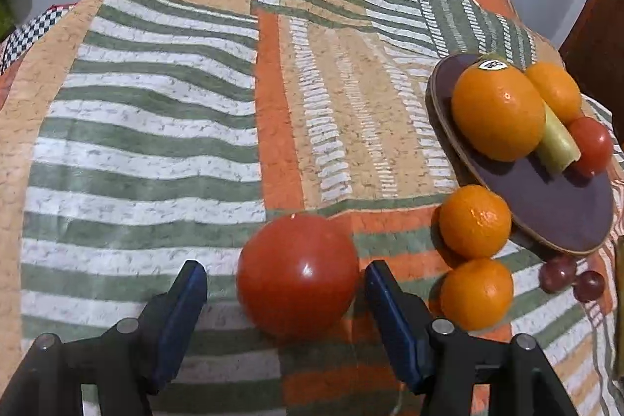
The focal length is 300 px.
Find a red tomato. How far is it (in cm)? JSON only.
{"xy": [297, 274], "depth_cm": 9.3}
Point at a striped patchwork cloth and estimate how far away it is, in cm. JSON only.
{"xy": [162, 117], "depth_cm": 15.1}
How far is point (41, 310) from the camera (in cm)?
9.6
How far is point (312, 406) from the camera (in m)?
0.090
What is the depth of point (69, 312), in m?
0.101
